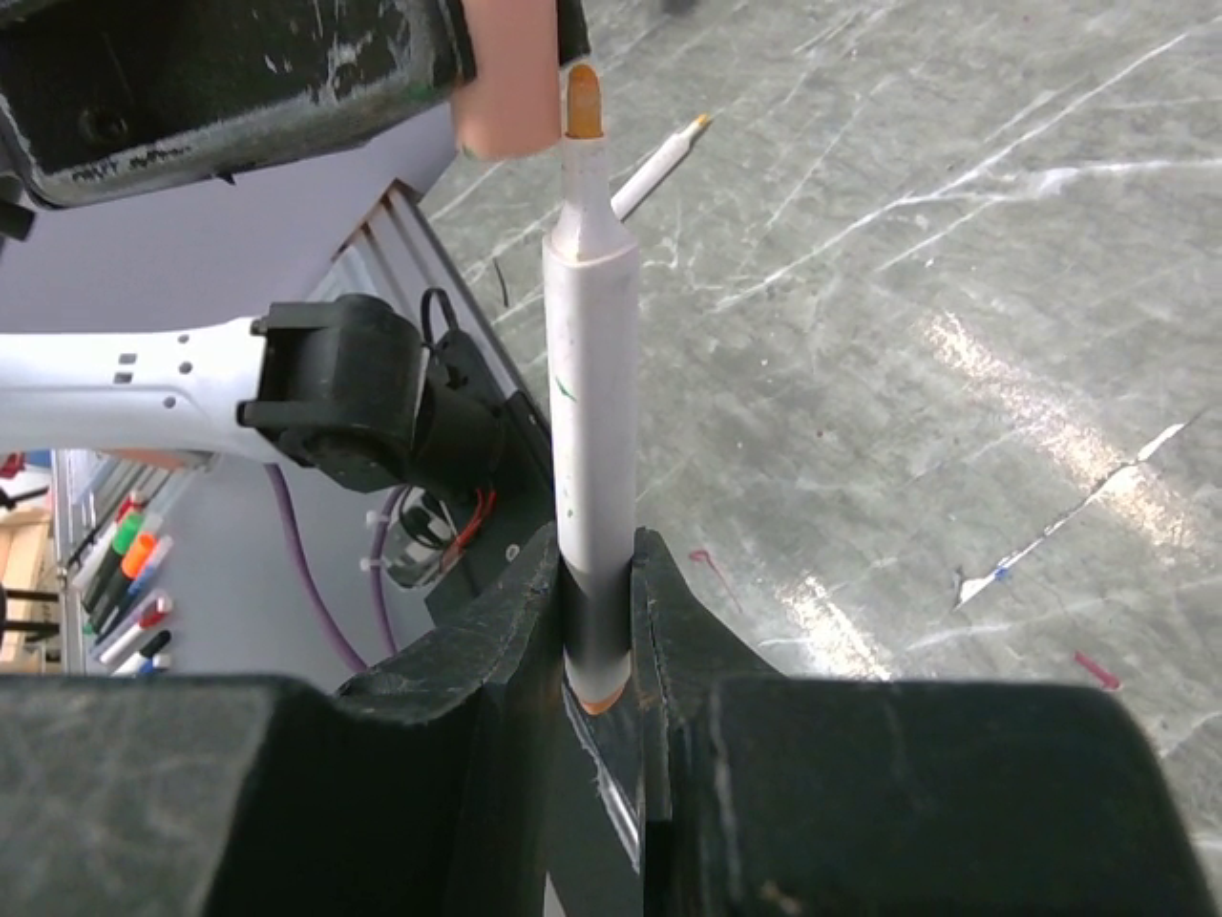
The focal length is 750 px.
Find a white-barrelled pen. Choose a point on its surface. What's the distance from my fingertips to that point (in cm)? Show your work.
Where the fingertips would meet: pixel (597, 548), depth ~ 14.9 cm
White-barrelled pen: pixel (592, 256), depth ~ 9.4 cm
Forward = object depth - fingertip depth = 9.4 - 14.9 = -5.5 cm
Right of the fingertips ~ 0.1 cm
Down from the fingertips ~ -4.3 cm
Straight-line distance = sqrt(forward**2 + right**2 + down**2) = sqrt((-5.5)**2 + 0.1**2 + (-4.3)**2) = 7.0 cm
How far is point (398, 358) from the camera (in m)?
0.373
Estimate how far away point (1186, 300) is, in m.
0.284
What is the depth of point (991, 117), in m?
0.351
